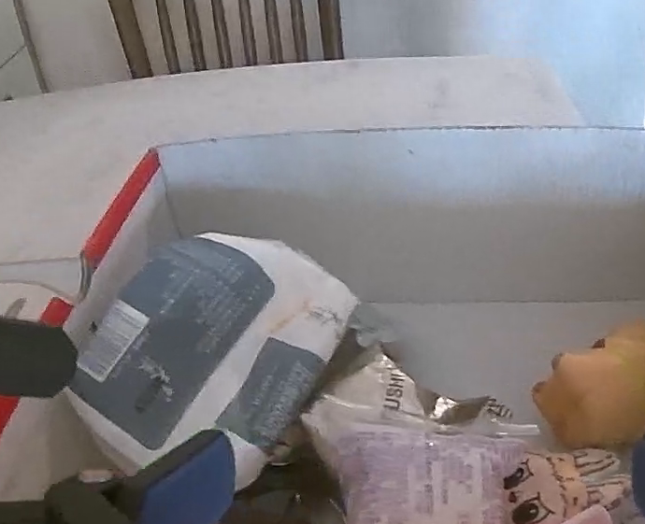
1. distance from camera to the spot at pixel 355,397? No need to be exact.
Approximately 28 cm
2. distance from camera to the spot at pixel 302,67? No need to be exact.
Approximately 67 cm
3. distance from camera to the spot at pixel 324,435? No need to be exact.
Approximately 27 cm
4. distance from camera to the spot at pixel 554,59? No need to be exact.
Approximately 128 cm
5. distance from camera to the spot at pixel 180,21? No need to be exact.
Approximately 131 cm
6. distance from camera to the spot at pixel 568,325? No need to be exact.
Approximately 35 cm
